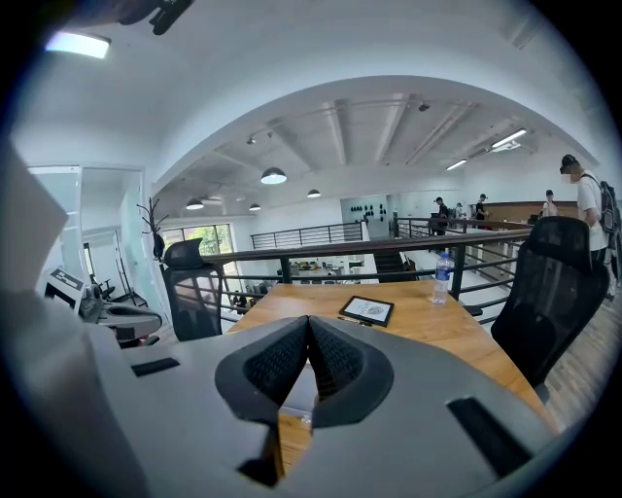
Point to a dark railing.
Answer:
column 372, row 243
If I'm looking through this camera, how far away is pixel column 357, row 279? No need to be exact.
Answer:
3 ft
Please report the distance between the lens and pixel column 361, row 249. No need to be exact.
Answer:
3 ft
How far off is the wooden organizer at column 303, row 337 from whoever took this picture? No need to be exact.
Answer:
No wooden organizer visible
